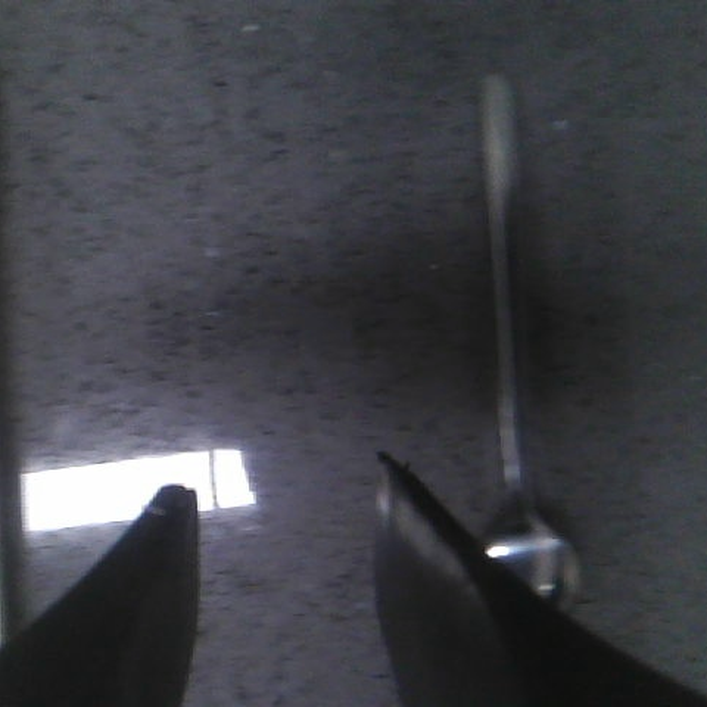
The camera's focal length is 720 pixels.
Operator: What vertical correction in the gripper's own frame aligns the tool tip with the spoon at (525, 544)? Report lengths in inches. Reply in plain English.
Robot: For the arm to point straight at the spoon at (525, 544), its up/down shift in the gripper frame is 3 inches down.
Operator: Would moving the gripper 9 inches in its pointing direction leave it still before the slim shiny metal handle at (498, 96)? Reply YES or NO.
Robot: NO
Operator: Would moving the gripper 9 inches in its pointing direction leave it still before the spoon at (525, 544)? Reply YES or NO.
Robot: NO
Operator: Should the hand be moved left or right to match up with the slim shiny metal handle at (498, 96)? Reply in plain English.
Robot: Measured against the claw, the slim shiny metal handle at (498, 96) lies right.
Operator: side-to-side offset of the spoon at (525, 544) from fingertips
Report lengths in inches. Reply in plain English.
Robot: I need to move sideways to line up with the spoon at (525, 544), and the move is 3 inches to the right.
